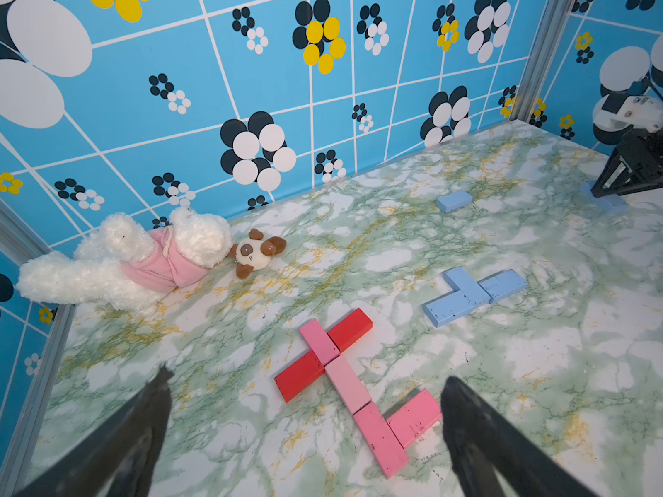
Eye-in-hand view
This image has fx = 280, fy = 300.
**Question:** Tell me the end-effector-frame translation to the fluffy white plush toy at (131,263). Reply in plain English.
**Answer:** Move the gripper 24.2 cm to the left, 12.7 cm down and 27.5 cm forward.

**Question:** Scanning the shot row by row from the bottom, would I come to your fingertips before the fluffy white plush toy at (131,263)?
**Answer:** Yes.

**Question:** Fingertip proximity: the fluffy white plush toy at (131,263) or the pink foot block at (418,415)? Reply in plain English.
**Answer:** Pretty sure it's the pink foot block.

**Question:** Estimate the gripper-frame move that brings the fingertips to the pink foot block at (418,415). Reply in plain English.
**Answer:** The TCP reaches the pink foot block at (418,415) after a tool-frame translation of 13.3 cm to the right, 22.6 cm down and 13.2 cm forward.

